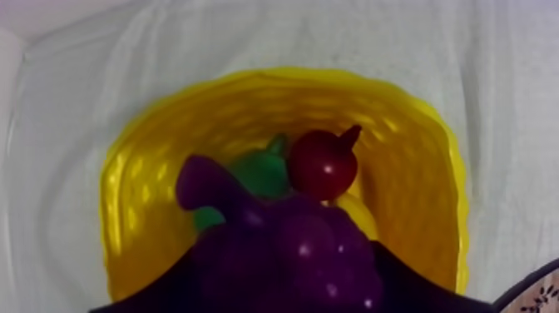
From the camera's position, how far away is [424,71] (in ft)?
0.847

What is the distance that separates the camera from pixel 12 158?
0.340 meters

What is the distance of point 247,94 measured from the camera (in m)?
0.196

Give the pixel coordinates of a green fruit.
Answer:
[260,173]

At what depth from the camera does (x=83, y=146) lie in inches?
12.43

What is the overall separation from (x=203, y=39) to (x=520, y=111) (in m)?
0.321

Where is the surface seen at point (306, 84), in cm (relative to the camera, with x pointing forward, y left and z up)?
(18.5, -1.6, 4.4)

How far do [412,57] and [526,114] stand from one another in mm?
132

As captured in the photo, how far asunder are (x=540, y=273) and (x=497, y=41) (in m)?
0.234

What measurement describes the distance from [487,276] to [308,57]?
264 mm

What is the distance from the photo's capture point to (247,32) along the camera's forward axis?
28.8 centimetres

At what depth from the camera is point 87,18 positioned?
0.331 meters

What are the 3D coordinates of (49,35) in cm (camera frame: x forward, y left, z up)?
(34.4, 32.5, 17.5)

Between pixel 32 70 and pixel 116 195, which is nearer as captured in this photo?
pixel 116 195

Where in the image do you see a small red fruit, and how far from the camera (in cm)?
(323, 163), 20.5 cm

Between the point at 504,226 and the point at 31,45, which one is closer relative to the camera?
the point at 504,226

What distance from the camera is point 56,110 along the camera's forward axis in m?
0.328

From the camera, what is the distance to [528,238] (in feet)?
0.771

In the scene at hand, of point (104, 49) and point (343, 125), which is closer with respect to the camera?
point (343, 125)
